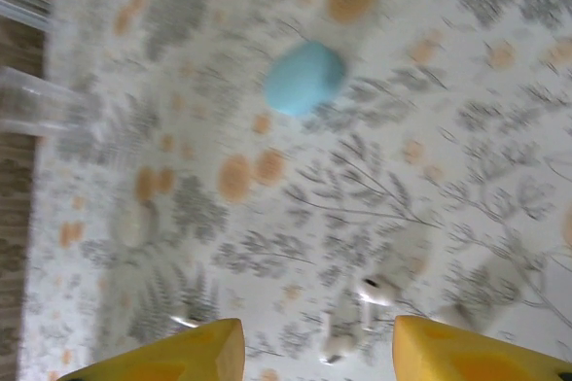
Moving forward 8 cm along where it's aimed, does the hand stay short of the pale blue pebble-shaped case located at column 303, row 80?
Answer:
Yes
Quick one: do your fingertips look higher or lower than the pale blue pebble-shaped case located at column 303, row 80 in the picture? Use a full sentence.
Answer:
The fingertips are lower in the picture.
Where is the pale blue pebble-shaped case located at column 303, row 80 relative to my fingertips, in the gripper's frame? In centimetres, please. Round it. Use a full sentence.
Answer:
The hand-frame displacement from the fingertips to the pale blue pebble-shaped case located at column 303, row 80 is 1 cm to the left, 3 cm up and 19 cm forward.
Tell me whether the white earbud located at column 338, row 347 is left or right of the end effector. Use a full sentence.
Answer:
To grasp the white earbud located at column 338, row 347, the jaws have to slide right.
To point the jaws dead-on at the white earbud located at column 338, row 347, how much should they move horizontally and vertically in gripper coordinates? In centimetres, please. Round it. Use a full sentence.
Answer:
To line the gripper up with the white earbud located at column 338, row 347 in its own frame, it should move 1 cm to the right and 12 cm down.
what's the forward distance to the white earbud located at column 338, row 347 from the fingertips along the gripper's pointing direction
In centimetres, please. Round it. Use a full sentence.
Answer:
In the gripper's forward direction, the gap from the tips to the white earbud located at column 338, row 347 measures 10 cm.
